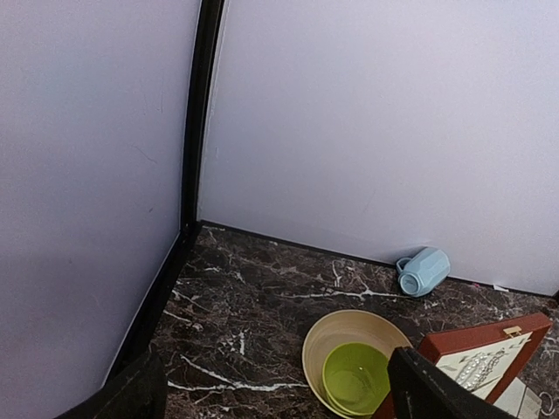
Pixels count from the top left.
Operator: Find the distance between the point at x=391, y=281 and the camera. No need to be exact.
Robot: 59 cm
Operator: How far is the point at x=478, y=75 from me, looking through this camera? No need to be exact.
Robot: 41 cm
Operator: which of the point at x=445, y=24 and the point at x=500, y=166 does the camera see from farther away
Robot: the point at x=500, y=166
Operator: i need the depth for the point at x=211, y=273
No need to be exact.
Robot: 51 cm
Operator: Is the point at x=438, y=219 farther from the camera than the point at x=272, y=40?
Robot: yep
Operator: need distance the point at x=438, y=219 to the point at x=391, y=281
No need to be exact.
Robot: 17 cm
